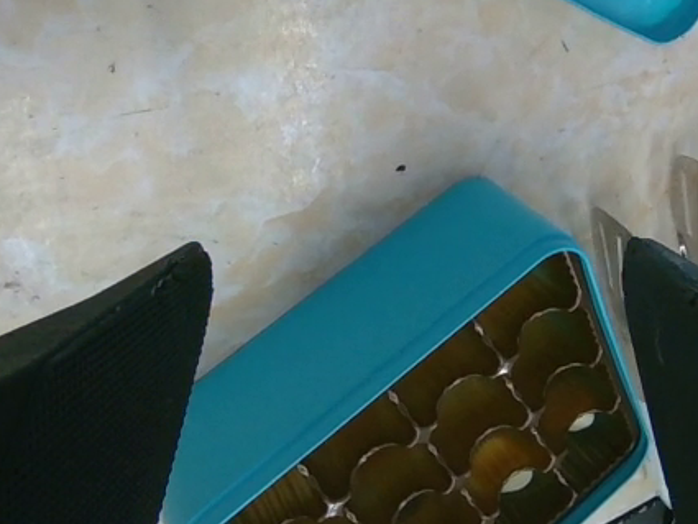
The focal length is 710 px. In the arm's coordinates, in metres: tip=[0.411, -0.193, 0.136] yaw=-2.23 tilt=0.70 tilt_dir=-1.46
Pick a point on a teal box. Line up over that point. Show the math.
Teal box: at (413, 427)
Where the gripper would land: (240, 109)
Offset right in the picture ≈ 0.042 m
Offset up in the picture ≈ -0.124 m
Picture right, in the arm's axes = (cos(yaw), sin(yaw)) = (cos(-2.23), sin(-2.23)) = (-0.612, -0.790)
Picture up, in the arm's axes = (-sin(yaw), cos(yaw)) = (0.790, -0.612)
Move = offset right × picture right + offset up × picture up = 0.042 × (-0.612, -0.790) + (-0.124) × (0.790, -0.612) = (-0.124, 0.043) m
Goal = tip + move = (0.411, -0.193) + (-0.124, 0.043) = (0.287, -0.150) m
Length of the move = √((-0.124)² + 0.043²) = 0.131 m
Lined up to begin with (within 0.02 m)? 0.131 ≥ 0.02, so no
